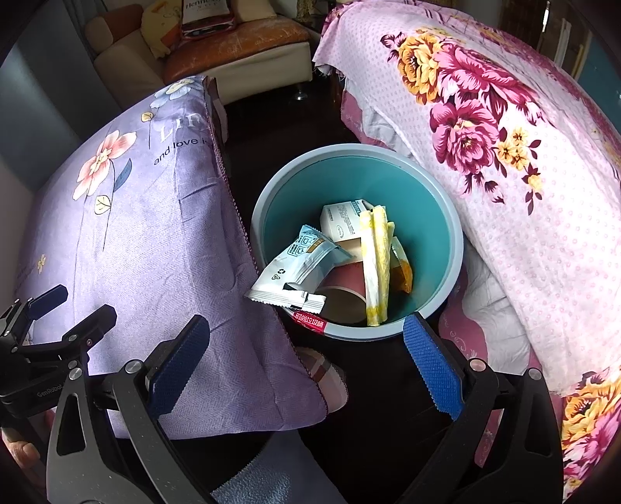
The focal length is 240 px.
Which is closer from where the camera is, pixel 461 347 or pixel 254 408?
pixel 254 408

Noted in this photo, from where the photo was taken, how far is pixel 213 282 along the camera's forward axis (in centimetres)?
18.0

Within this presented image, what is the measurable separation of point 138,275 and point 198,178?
11.6 cm

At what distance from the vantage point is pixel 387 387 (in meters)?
0.482

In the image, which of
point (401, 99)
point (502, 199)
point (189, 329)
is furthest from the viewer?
point (401, 99)

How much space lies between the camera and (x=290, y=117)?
1.014 m

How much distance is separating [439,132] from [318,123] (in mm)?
818

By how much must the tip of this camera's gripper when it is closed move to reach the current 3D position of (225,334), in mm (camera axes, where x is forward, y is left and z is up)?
(33, 62, -27)

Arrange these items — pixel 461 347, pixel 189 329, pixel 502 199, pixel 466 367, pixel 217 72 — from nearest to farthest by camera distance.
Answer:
pixel 466 367, pixel 189 329, pixel 502 199, pixel 461 347, pixel 217 72

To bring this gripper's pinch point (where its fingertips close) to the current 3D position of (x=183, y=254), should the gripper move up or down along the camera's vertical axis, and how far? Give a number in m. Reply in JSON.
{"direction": "up", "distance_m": 0.032}

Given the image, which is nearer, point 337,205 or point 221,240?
point 221,240

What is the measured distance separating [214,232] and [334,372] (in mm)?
191

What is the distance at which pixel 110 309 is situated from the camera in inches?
5.08

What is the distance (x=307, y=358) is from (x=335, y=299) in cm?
7.5

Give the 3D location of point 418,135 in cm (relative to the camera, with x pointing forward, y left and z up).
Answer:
(33.6, -18.6, 19.1)

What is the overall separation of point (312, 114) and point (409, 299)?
1015 millimetres

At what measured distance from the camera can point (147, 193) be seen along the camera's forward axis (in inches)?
8.97

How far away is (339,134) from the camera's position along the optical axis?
3.090 ft

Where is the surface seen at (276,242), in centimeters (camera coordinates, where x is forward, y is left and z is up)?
(29.1, 3.7, 0.9)

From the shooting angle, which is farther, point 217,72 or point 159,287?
point 217,72

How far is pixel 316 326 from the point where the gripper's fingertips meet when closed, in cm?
8.1

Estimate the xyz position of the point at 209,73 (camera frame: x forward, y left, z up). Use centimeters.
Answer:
(70.8, 39.4, 70.9)

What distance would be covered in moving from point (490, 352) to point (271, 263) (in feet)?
1.279

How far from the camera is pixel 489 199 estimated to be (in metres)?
0.239

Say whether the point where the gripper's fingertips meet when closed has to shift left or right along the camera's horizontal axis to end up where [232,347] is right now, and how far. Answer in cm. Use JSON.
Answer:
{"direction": "left", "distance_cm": 5.6}

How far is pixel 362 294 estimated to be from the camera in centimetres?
25.2

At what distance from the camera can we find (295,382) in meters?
0.181
